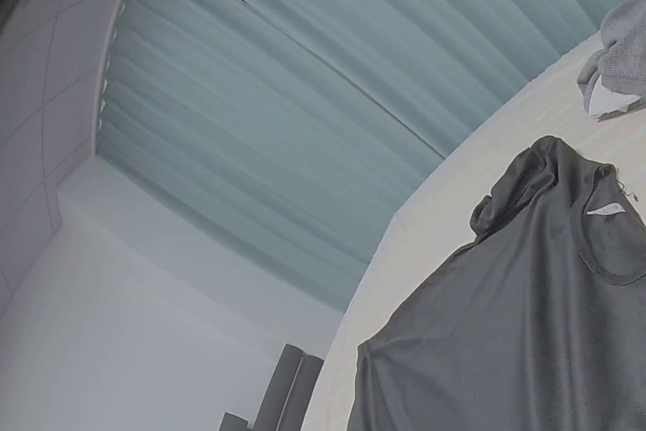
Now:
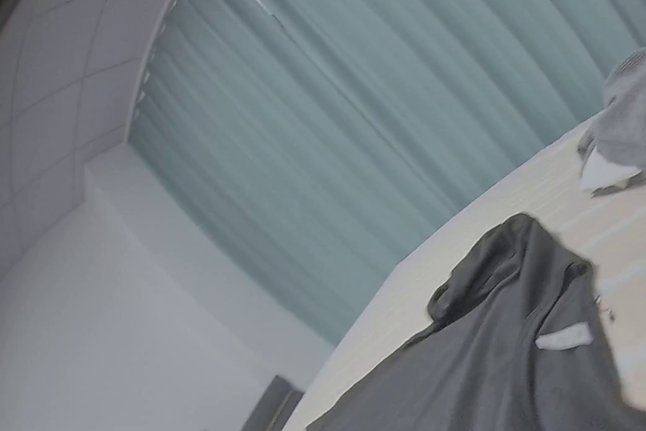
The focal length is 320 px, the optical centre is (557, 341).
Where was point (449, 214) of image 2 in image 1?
[439, 158]
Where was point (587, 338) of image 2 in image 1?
[621, 209]
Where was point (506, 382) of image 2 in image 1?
[568, 248]
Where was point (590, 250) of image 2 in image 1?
[608, 158]
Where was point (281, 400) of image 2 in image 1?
[295, 368]
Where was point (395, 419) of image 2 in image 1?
[466, 308]
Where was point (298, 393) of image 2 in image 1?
[311, 356]
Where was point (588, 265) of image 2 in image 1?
[611, 168]
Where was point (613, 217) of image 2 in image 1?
[622, 134]
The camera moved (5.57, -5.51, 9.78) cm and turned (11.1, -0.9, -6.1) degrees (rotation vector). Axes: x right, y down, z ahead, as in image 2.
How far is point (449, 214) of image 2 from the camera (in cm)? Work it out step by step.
In image 1: (439, 158)
Lens distortion: too large to triangulate
Estimated depth ≈ 155.2 cm
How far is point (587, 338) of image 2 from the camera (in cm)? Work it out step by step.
In image 1: (621, 209)
Lens distortion: too large to triangulate
Estimated depth ≈ 20.2 cm
